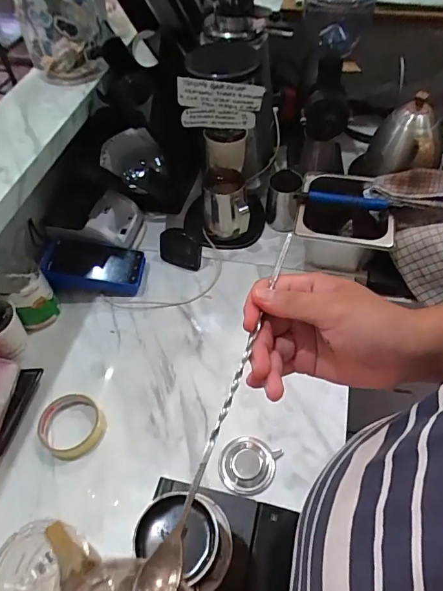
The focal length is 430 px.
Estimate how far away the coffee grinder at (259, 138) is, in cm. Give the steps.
Opposite edges: (217, 40), (246, 247)
True span ~ 36.1 cm
Apparent span = sqrt((246 - 217)**2 + (247 - 40)**2) = 209 px
Depth = focal length * true span / apparent span = 430 * 36.1 / 209 = 74.3 cm
